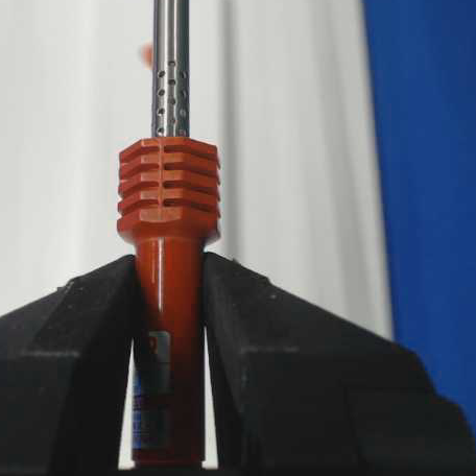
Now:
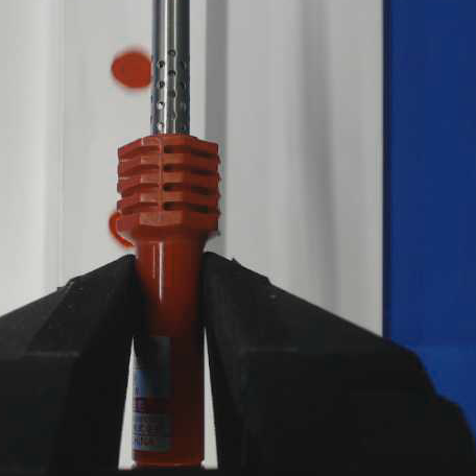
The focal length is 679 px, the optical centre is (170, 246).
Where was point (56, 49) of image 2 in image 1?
[105, 166]
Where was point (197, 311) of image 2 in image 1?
moved
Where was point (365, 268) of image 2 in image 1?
hidden
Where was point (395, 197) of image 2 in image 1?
[414, 296]
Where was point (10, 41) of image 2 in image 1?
[66, 159]
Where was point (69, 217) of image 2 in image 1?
hidden
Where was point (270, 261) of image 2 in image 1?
hidden
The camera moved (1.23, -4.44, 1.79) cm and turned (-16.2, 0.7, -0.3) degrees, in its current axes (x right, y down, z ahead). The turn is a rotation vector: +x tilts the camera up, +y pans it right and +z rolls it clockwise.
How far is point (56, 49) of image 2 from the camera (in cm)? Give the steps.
Same point in image 1: (105, 166)
Lens distortion: small
Without the rotation = (105, 166) rotated by (16.2, -0.7, 0.3) degrees = (92, -42)
Disparity in y = -42 - 49 = -91 px
Pixels from centre = -42 - 246 = -288 px
Depth = (focal length * move down - pixels from centre * move ahead) / disparity = (679 * (-4.44) - (-288) * 1.79) / (-91) = (-3014.76 - (-515.52)) / (-91) = -2499.24 / (-91) = 27.5 cm
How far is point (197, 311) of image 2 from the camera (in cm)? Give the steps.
Same point in image 1: it moved, so can't triangulate
Depth by eye ≈ 15.0 cm
